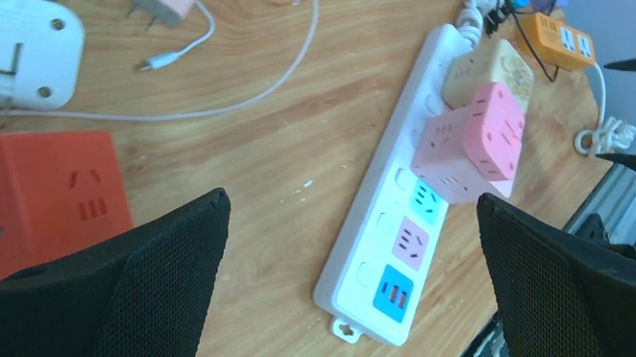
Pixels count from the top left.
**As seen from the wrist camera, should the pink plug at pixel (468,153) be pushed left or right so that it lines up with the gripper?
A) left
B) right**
A) left

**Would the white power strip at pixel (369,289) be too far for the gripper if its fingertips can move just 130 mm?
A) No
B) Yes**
B) Yes

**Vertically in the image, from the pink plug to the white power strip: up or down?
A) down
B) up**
A) down

